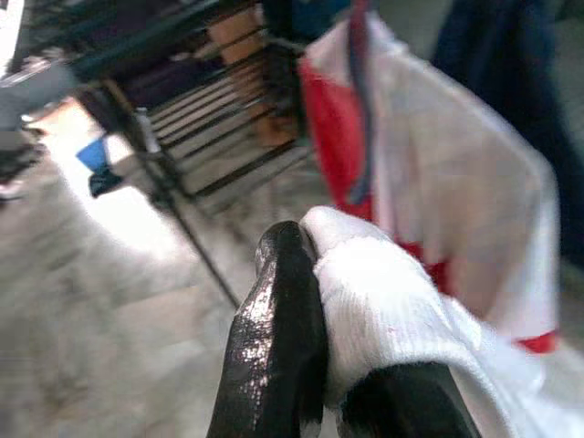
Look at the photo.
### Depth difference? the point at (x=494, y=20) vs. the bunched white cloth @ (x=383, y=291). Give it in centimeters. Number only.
27.7

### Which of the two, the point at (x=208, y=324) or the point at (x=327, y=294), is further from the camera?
point at (x=208, y=324)

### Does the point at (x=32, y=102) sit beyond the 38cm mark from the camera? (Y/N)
N

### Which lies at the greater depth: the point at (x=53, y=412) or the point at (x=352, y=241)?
point at (x=53, y=412)

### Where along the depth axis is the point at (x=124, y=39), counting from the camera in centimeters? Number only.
26.8

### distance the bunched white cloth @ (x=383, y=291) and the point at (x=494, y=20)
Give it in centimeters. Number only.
37.9

